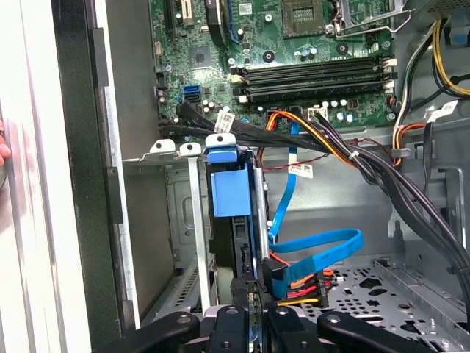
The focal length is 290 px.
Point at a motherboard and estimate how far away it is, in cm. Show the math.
Position in the image: (250, 59)
Endpoints: (155, 63), (396, 63)
Apparent size = 396 − 155 = 241 px
Actual size ≈ 24.2 cm
Distance from the camera = focal length × actual size / apparent size = 290 × 24.2 / 241 = 29.1 cm
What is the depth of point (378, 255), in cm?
32.3
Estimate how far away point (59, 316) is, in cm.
35.3
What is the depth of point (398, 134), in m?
0.280
